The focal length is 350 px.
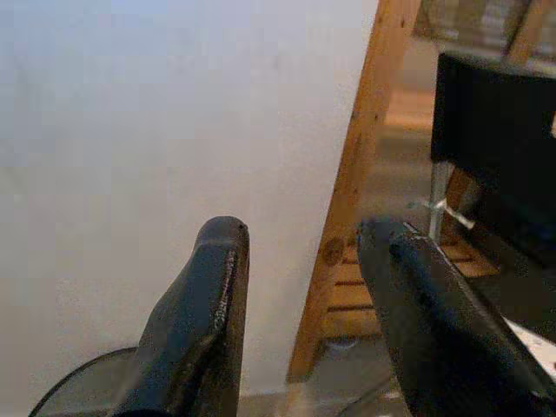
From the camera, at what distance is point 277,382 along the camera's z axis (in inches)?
27.52

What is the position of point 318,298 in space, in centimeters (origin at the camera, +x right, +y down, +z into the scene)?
(6.8, 16.0, 59.6)

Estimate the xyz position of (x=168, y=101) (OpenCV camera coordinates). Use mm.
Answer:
(-121, -113, 386)

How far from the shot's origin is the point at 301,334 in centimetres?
63.7

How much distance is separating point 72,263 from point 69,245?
0.031 meters

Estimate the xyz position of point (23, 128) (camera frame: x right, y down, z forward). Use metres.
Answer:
(-0.274, -0.082, 0.377)

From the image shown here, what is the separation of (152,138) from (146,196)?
7.8 cm

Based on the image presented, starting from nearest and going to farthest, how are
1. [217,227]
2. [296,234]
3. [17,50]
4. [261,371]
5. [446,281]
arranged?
[446,281] → [217,227] → [17,50] → [296,234] → [261,371]

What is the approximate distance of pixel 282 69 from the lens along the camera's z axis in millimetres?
391

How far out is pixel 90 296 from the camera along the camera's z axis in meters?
0.505

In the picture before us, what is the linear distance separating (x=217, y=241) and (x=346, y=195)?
0.442 metres

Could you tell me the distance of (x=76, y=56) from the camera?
1.139ft

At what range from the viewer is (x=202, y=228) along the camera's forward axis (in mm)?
92

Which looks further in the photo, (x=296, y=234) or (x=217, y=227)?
(x=296, y=234)

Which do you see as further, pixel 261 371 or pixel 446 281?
pixel 261 371

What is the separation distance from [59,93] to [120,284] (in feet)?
0.879

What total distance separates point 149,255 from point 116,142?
16.5cm

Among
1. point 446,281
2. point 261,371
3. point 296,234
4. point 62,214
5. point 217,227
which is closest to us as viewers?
point 446,281

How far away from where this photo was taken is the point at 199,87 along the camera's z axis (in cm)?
38.4

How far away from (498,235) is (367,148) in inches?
31.88

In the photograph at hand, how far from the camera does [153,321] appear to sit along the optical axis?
0.206ft

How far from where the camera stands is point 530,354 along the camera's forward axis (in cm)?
6.1

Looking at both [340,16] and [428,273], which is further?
[340,16]
